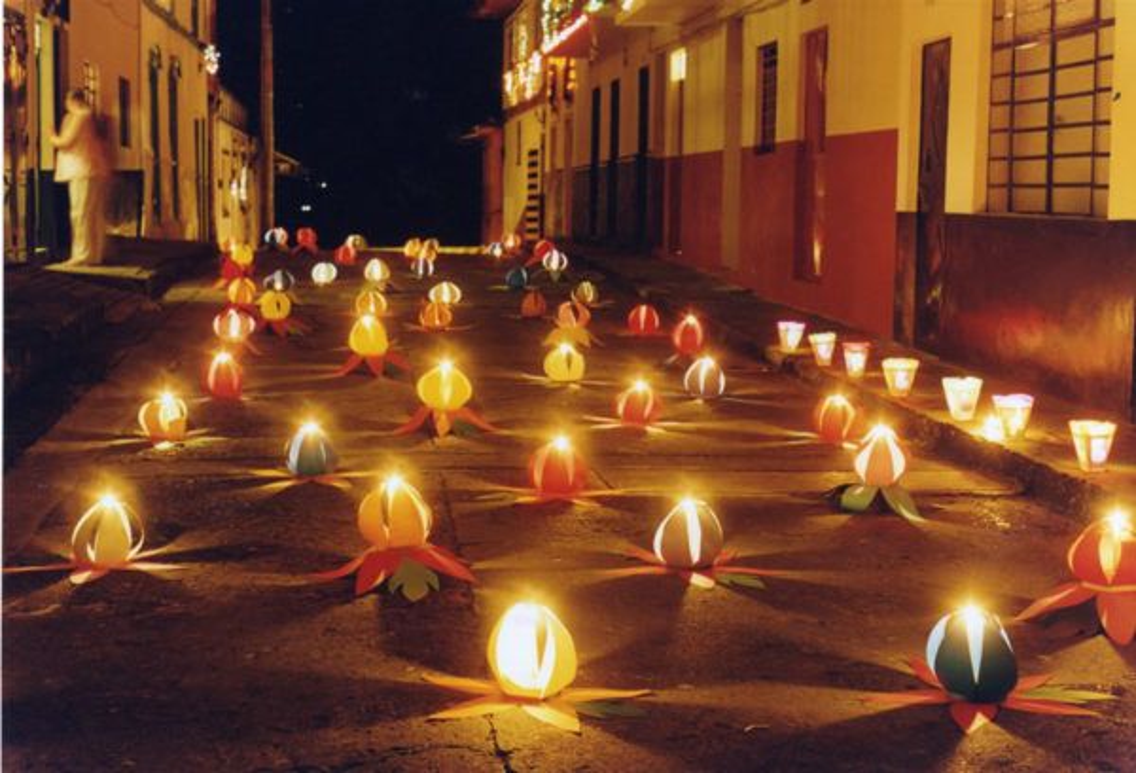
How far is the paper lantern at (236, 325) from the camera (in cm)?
1415.6
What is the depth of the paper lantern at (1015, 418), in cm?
941.4
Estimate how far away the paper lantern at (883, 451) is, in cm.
807.0
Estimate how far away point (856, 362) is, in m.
12.352
